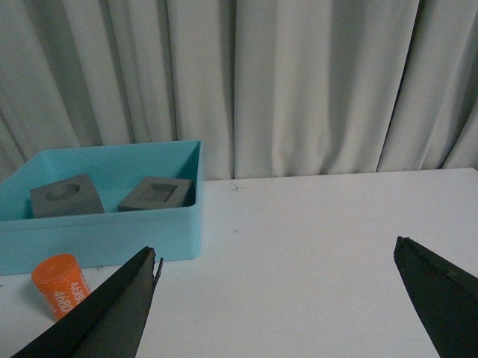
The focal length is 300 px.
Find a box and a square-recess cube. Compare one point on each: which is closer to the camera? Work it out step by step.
Box: pixel (39, 244), depth ≈ 40.6 cm
Square-recess cube: pixel (157, 193), depth ≈ 48.6 cm
Depths: 40.6 < 48.6
Closer: box
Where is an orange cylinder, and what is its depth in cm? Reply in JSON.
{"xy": [58, 279], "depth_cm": 32.4}
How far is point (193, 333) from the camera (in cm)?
35.5
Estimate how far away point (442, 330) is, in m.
0.081
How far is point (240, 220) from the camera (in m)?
0.537
